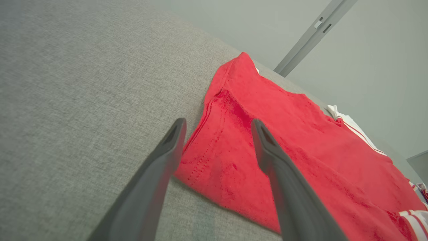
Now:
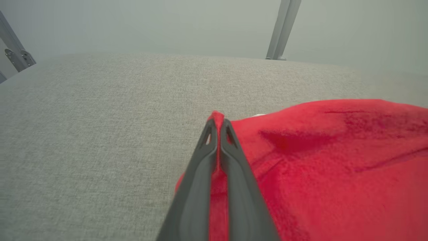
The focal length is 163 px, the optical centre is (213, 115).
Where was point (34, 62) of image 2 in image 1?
out of view
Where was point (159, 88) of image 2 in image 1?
[189, 50]
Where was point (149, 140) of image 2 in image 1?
[173, 87]
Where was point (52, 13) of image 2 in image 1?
out of view
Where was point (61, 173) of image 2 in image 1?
[83, 77]
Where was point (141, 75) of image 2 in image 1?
[174, 31]
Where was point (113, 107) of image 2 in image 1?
[144, 45]
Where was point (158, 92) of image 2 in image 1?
[187, 52]
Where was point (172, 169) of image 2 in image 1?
[189, 118]
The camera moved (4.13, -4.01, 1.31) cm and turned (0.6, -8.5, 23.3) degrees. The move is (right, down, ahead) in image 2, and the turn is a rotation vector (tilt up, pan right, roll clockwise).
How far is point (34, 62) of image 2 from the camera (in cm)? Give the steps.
Same point in image 1: out of view, so can't triangulate
Depth by eye ≈ 63.0 cm
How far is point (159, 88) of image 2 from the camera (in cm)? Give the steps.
Same point in image 1: (189, 50)
Lens distortion: small
Without the rotation = (189, 50) rotated by (-0.6, 8.5, -23.3) degrees = (190, 63)
Shift in x = 190 - 159 = 31 px
Pixels from centre = 190 - 213 = -23 px
Depth = (focal length · move right - pixels from centre · move ahead) / shift = (163 · 4.13 - (-23) · 1.31) / 31 = (673.19 - (-30.13)) / 31 = 703.32 / 31 = 22.7 cm
